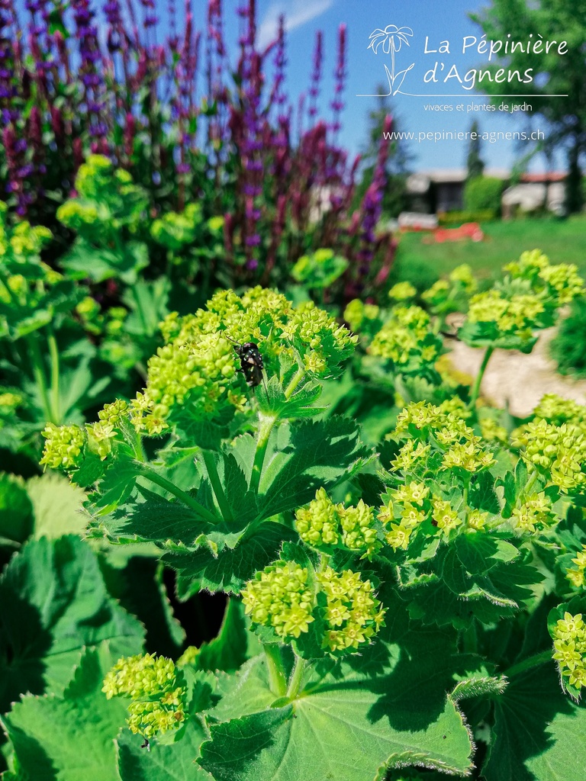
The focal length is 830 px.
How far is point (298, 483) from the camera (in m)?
0.155
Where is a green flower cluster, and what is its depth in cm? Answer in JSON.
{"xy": [217, 364], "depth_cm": 13.7}
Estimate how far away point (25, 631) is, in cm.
21.7
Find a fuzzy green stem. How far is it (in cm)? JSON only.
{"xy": [267, 430], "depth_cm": 15.1}
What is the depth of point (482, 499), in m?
0.150
